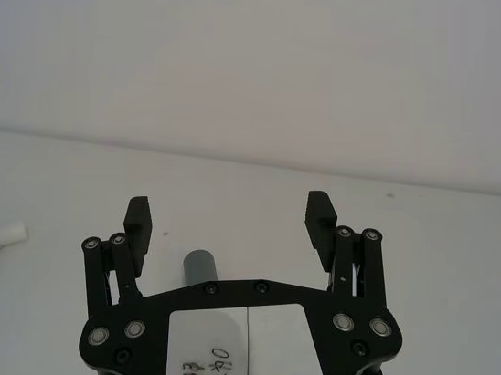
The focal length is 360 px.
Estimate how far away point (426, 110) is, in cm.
40.2
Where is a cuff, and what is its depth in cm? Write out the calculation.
Location: (197, 268)
Edges: (183, 269), (214, 263)
Apparent size = sqrt((214 - 183)**2 + (269 - 263)**2) = 32 px
True size ~ 2.5 cm
Distance = focal length * true size / apparent size = 360 * 2.5 / 32 = 28.1 cm
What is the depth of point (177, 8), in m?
0.38
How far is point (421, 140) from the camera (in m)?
0.42
